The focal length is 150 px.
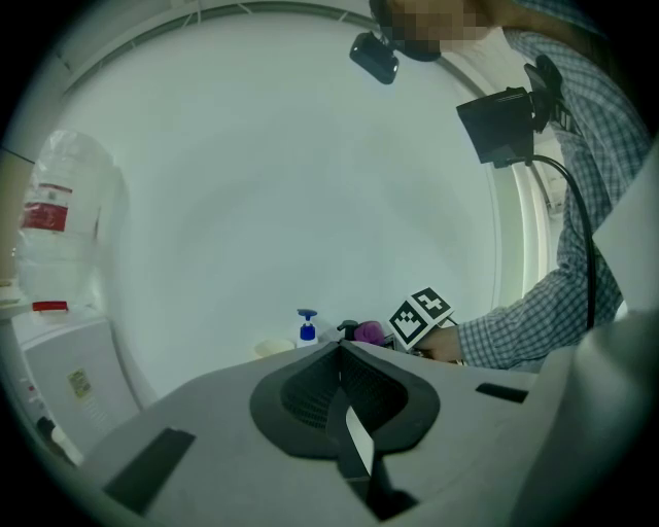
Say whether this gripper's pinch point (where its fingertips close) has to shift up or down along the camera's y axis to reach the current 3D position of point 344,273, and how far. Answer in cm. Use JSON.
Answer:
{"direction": "up", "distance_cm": 2.9}

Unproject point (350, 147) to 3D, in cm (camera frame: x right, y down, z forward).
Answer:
(5.1, -31.6, 36.6)

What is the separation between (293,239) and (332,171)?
0.643ft

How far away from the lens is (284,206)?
32.8 cm

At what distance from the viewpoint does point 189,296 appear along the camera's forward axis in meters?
0.279

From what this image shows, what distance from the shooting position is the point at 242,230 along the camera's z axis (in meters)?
0.307

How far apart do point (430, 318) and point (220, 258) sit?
411 mm

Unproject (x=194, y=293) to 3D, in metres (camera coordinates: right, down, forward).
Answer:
(-0.312, 0.070, 0.281)

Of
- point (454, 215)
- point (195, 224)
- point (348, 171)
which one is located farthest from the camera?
point (454, 215)

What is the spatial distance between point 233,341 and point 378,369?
366mm

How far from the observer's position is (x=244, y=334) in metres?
0.309

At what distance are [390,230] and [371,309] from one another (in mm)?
215

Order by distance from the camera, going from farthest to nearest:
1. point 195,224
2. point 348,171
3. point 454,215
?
1. point 454,215
2. point 348,171
3. point 195,224

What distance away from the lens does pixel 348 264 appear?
36.6 cm

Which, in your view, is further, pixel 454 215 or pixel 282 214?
pixel 454 215

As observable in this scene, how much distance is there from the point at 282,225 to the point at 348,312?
25.4 centimetres

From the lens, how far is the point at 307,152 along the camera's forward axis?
33.9 cm

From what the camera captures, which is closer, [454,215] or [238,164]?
[238,164]

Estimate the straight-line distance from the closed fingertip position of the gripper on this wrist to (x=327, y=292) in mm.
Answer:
246

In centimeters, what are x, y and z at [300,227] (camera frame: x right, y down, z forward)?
(-7.0, -7.8, 33.7)

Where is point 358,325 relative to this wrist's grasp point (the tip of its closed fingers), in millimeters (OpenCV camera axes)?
(59, 102, 255)

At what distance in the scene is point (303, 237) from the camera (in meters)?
0.339

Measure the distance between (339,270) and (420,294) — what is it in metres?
0.184

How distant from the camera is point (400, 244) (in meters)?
0.402

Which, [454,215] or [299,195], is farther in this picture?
[454,215]

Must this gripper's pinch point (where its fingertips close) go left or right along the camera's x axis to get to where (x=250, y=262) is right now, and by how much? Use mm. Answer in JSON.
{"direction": "left", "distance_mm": 183}

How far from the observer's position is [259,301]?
1.043ft
